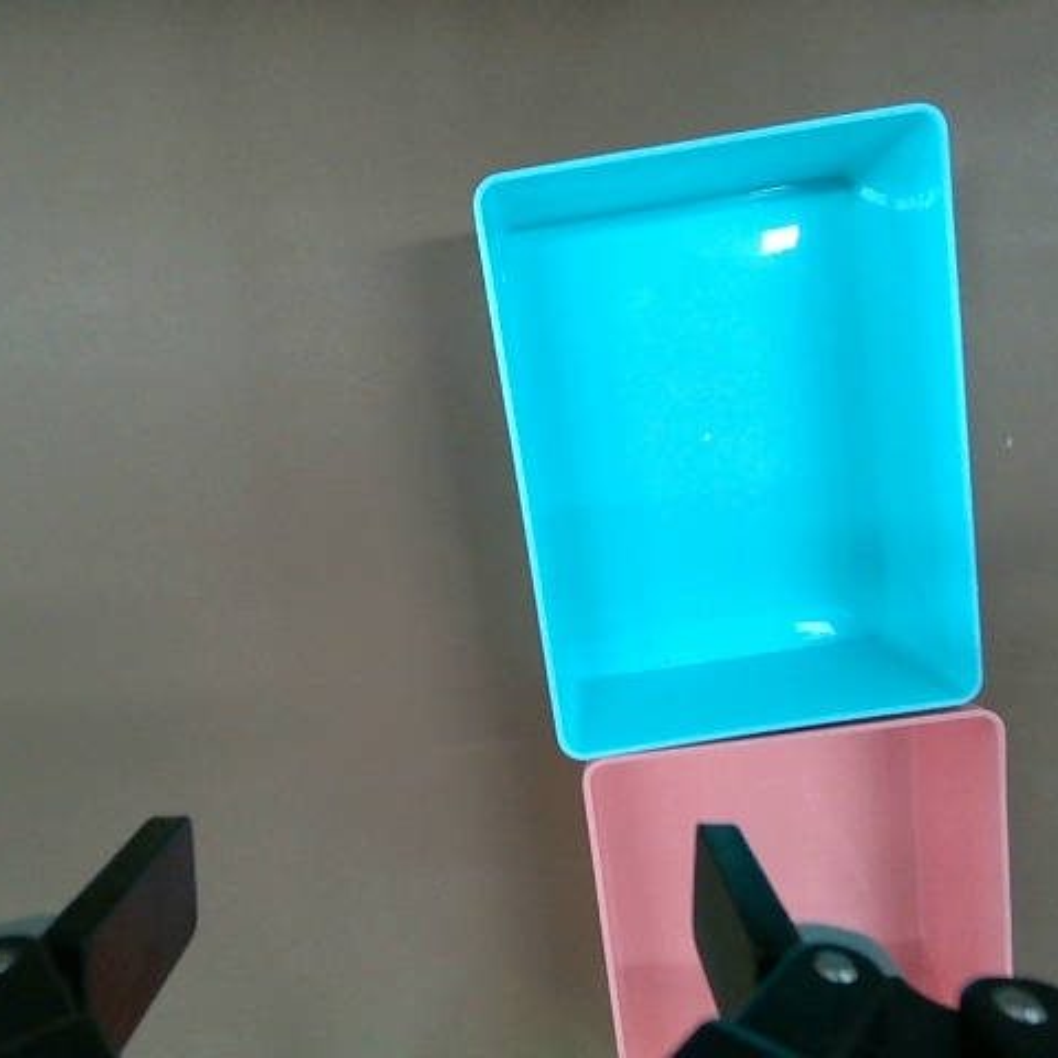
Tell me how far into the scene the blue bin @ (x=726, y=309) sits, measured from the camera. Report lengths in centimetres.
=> 54.1
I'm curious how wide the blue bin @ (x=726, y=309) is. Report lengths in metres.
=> 0.251
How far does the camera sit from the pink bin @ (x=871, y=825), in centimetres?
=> 59.5
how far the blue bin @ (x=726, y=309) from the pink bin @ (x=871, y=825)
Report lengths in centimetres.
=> 37.0
